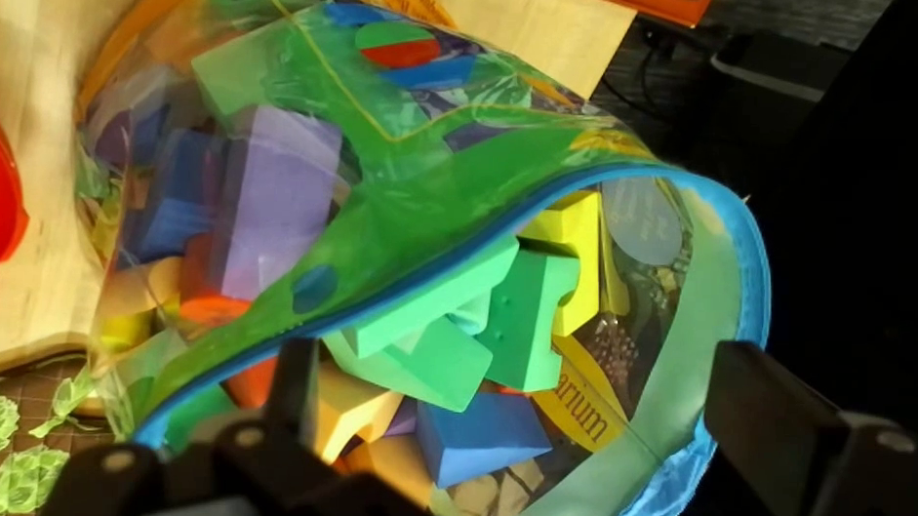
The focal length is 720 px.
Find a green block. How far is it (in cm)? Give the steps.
Pixel: (541, 278)
Edges: (512, 388), (538, 253)
Size in the image = sqrt((538 - 512)**2 + (388 - 253)**2) = 137 px
Actual size ~ 7.9 cm
Depth = focal length * actual size / size in the image = 720 * 7.9 / 137 = 41.5 cm
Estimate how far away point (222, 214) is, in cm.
28.8
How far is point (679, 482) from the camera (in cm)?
42.1
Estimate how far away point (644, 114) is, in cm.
188.8
